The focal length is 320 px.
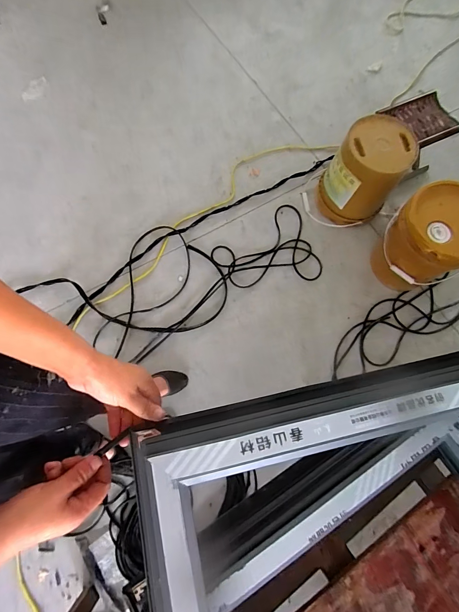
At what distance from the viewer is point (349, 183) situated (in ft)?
4.02

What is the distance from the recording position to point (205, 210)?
145.7 cm

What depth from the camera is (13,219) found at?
1384mm

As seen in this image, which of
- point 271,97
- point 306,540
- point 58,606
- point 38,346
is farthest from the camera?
point 271,97

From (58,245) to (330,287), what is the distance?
120.2 cm

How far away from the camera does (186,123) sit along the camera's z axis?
1664 mm

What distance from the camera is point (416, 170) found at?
1.51 metres

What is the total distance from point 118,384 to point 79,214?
1314 millimetres

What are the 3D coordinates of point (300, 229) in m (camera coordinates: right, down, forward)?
(0.322, -0.346, 1.436)

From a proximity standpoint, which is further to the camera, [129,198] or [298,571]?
[129,198]

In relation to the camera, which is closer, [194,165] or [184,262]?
[184,262]

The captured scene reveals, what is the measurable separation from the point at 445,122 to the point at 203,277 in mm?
1204

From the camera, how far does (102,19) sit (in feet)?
5.94

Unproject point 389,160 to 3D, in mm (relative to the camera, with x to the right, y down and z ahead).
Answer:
(580, -527, 1149)

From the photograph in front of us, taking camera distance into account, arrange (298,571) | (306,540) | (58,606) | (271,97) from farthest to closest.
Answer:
(271,97)
(58,606)
(298,571)
(306,540)

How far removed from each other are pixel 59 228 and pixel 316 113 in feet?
4.47

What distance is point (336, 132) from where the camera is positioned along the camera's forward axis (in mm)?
1545

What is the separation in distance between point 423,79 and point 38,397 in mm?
2287

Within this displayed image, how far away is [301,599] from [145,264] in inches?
47.29

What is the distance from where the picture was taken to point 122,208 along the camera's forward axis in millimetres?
1490

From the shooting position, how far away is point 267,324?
1323 mm

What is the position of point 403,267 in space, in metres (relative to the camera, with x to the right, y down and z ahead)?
(0.666, -0.149, 1.213)

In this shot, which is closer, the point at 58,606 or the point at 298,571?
the point at 298,571
